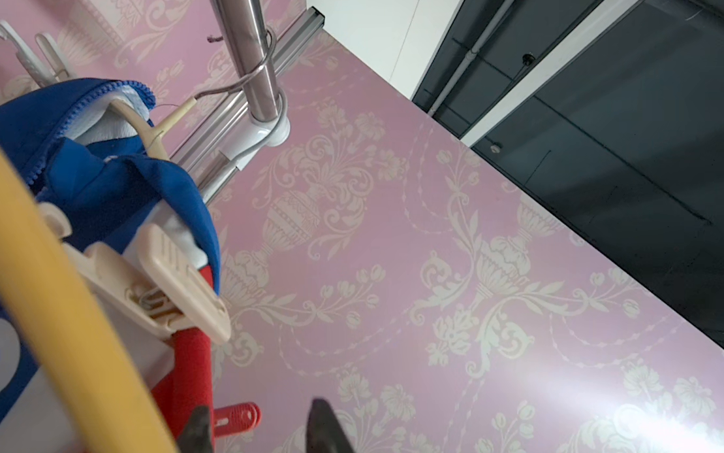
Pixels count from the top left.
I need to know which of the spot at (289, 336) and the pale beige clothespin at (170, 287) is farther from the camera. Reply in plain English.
The spot at (289, 336) is deeper.

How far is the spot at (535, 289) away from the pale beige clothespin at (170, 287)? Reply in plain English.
Around 69.5 cm.

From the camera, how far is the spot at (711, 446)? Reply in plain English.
Maybe 74.2 cm.

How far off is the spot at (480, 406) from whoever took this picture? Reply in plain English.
Depth: 71.4 cm.

